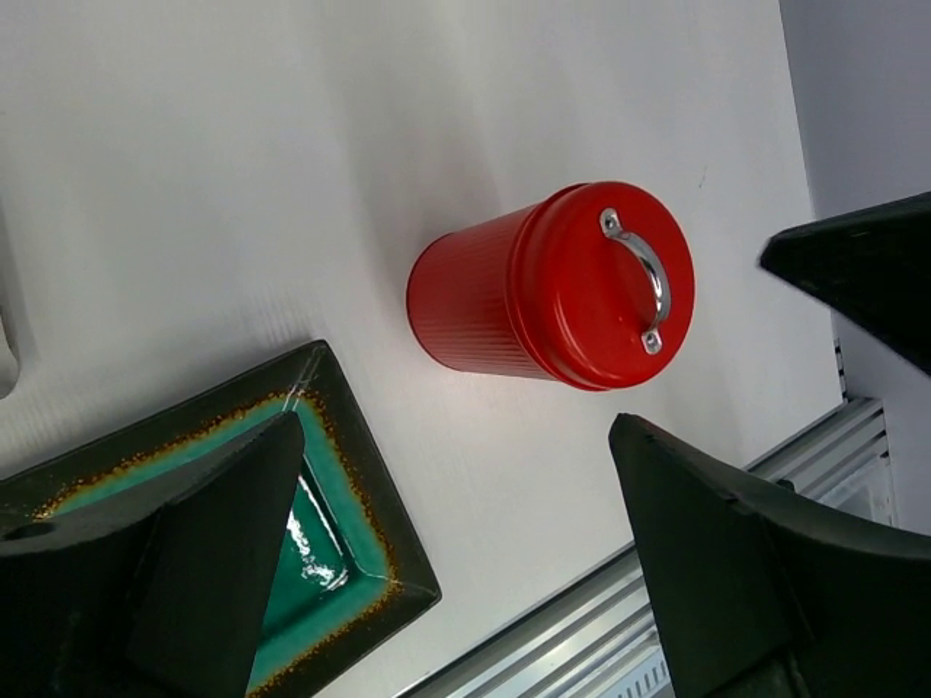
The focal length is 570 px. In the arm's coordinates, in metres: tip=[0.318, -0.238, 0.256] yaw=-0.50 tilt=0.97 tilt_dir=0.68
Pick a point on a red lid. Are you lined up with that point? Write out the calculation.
Red lid: at (584, 290)
Going straight down, the gripper lands at: (283, 383)
Gap right in the picture ≈ 0.109 m
Gap up in the picture ≈ 0.051 m
Picture right, in the arm's axes = (cos(yaw), sin(yaw)) = (cos(-0.50), sin(-0.50)) = (0.878, -0.479)
Picture up, in the arm's axes = (-sin(yaw), cos(yaw)) = (0.479, 0.878)
Move = gap right × picture right + gap up × picture up = 0.109 × (0.878, -0.479) + 0.051 × (0.479, 0.878) = (0.120, -0.007) m
Target = tip + move = (0.318, -0.238) + (0.120, -0.007) = (0.438, -0.245) m
Length of the move = √(0.120² + (-0.007)²) = 0.120 m
Lined up (within 0.02 m)? 0.120 ≥ 0.02, so no
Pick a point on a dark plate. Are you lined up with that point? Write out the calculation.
Dark plate: at (354, 578)
Going straight down, the gripper lands at: (283, 383)
Gap right in the picture ≈ 0.050 m
Gap up in the picture ≈ -0.132 m
Picture right, in the arm's axes = (cos(yaw), sin(yaw)) = (cos(-0.50), sin(-0.50)) = (0.878, -0.479)
Picture up, in the arm's axes = (-sin(yaw), cos(yaw)) = (0.479, 0.878)
Move = gap right × picture right + gap up × picture up = 0.050 × (0.878, -0.479) + (-0.132) × (0.479, 0.878) = (-0.019, -0.140) m
Target = tip + move = (0.318, -0.238) + (-0.019, -0.140) = (0.299, -0.378) m
Length of the move = √((-0.019)² + (-0.140)²) = 0.141 m
Lined up (within 0.02 m)? 0.141 ≥ 0.02, so no
